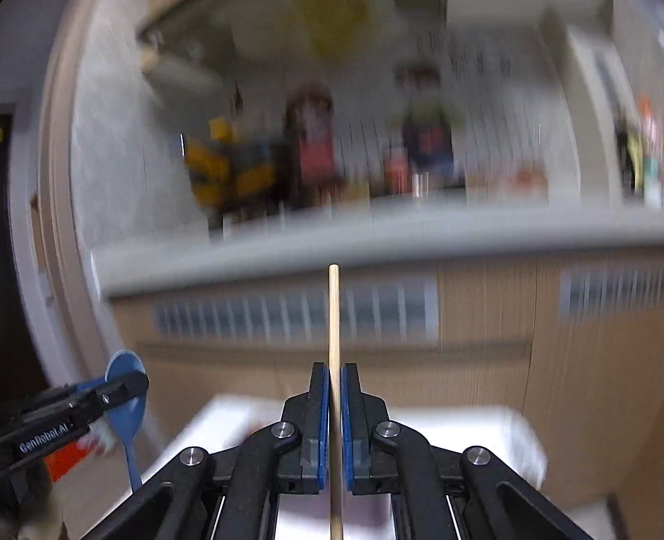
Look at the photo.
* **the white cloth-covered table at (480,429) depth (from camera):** 364 mm
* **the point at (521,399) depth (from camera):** 381 mm
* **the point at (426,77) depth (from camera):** 804 mm
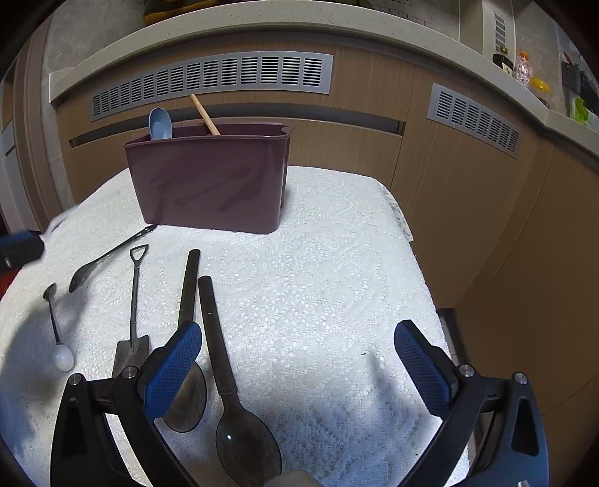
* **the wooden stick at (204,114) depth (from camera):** 223 mm
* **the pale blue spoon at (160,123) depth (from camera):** 216 mm
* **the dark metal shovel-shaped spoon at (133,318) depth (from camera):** 147 mm
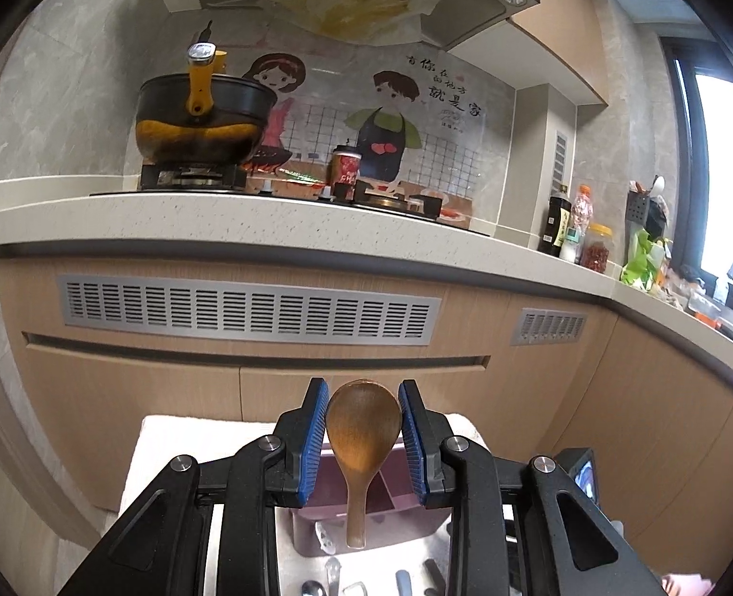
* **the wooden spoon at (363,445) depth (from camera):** 110 mm
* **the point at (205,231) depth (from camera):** 292 mm
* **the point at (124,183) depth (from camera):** 650 mm
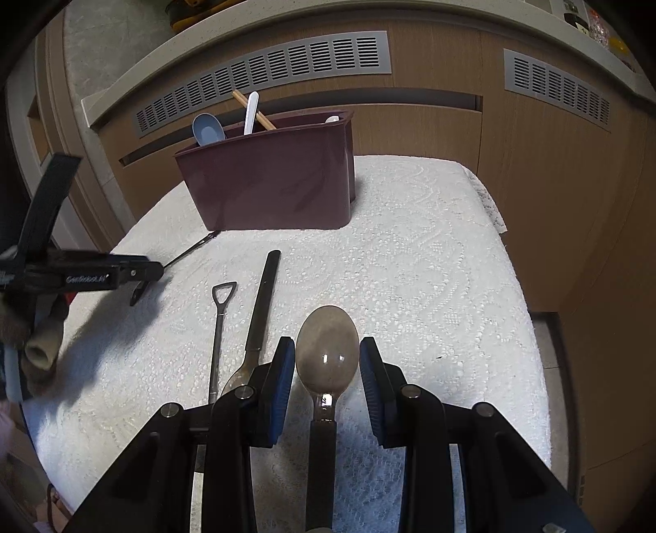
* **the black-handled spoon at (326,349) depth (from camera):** 116 mm
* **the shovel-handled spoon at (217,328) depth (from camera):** 177 mm
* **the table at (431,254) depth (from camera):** 203 mm
